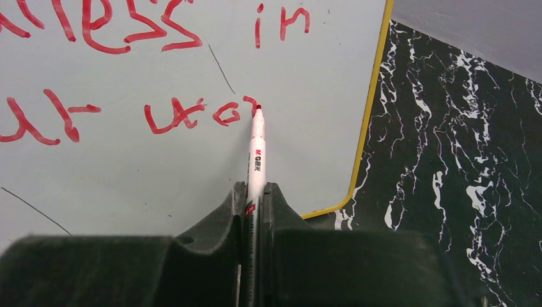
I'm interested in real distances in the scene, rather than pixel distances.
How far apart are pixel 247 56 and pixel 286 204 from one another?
96 millimetres

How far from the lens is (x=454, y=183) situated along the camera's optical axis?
0.339 m

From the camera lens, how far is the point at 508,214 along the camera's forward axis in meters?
0.334

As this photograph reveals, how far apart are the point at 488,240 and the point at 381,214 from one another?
0.132 meters

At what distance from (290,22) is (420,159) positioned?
0.268 meters

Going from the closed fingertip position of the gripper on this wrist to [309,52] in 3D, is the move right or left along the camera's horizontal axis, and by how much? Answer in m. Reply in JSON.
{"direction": "right", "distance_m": 0.032}

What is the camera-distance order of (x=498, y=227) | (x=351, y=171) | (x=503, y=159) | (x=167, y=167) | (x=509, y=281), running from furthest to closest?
(x=503, y=159)
(x=498, y=227)
(x=509, y=281)
(x=351, y=171)
(x=167, y=167)

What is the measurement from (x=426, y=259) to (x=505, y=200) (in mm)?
418

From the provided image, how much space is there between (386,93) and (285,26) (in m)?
0.275

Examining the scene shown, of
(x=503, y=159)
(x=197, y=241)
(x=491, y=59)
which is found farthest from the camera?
(x=491, y=59)

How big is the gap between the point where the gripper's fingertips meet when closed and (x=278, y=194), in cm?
2.9

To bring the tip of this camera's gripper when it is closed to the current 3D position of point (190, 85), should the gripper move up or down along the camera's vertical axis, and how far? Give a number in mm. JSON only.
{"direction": "up", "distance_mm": 58}

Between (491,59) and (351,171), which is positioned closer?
(351,171)

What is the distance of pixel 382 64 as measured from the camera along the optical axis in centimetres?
41.5

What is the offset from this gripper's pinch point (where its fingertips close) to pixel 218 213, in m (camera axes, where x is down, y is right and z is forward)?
(0.003, -0.011, -0.050)

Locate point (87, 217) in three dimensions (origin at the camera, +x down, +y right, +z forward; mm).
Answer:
(40, -119, 177)

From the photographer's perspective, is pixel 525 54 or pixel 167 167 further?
pixel 525 54

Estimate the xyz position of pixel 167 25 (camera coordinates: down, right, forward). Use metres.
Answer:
(-0.067, -0.053, 0.141)

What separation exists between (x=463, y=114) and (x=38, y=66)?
18.75 inches

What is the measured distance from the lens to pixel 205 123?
173mm

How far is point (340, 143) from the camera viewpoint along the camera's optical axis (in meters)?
0.216

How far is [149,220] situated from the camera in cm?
19.4

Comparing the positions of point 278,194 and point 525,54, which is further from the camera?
point 525,54

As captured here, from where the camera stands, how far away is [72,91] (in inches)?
5.56

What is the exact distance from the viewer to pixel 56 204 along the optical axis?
0.167 metres

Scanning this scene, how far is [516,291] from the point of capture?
0.948 feet

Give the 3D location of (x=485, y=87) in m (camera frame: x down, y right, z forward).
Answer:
(-0.112, 0.346, 0.443)
